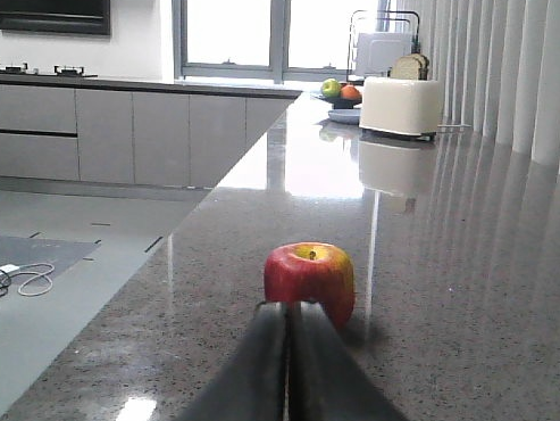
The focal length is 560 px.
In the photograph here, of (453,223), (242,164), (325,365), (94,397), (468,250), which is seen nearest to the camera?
(325,365)

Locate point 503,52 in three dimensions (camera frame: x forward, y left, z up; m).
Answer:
(1.680, -0.673, 0.474)

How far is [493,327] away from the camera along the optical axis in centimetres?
45.5

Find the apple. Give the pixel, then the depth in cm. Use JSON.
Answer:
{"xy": [309, 277], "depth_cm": 41.3}

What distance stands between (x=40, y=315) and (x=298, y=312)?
2.47 metres

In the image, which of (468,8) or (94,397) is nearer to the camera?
(94,397)

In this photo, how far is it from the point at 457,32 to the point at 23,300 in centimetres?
213.0

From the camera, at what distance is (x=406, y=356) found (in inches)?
15.89

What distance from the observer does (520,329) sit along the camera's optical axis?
455mm

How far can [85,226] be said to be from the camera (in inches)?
139.30

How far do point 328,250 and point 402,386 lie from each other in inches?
4.58

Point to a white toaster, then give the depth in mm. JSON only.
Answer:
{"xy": [399, 107], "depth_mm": 1591}

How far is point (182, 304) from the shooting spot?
0.48 metres

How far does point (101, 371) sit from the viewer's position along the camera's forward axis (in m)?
0.37

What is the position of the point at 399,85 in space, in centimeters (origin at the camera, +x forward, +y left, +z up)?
(157.8, -33.7, 35.2)

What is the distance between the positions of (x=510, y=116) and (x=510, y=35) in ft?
0.74

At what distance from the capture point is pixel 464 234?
0.71m

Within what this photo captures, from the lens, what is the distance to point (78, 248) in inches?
124.03

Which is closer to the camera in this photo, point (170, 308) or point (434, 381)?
point (434, 381)

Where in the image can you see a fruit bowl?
[340, 92]
